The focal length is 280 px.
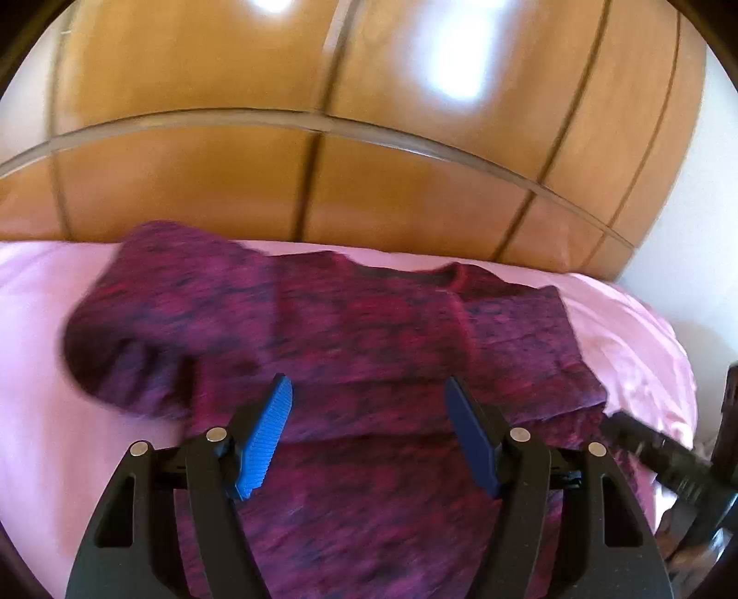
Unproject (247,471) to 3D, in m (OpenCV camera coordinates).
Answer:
(-0.037, 0.050, 0.073)

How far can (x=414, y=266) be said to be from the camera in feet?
1.24

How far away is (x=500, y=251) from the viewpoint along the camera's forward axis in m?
0.46

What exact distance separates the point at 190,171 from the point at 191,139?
38mm

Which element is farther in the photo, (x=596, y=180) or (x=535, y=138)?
(x=596, y=180)

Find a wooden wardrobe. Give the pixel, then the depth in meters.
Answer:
(277,138), 0.248 meters

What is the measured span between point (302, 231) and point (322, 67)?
0.20 m

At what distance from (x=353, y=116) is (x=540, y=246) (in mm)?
425

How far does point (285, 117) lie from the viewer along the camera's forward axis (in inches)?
9.15

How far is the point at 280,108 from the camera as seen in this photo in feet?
0.73

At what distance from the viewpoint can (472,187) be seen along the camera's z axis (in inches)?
13.62

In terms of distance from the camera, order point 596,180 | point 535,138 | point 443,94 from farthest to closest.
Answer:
point 596,180, point 535,138, point 443,94

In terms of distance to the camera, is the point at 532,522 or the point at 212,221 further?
the point at 212,221

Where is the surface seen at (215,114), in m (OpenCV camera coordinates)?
(-0.152, -0.196, 0.206)

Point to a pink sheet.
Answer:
(69, 415)

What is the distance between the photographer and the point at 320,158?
0.28 metres

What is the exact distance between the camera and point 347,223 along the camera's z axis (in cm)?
35.3

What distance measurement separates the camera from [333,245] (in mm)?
372

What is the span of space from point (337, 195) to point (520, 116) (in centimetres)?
26.5

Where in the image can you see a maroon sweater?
(369, 332)
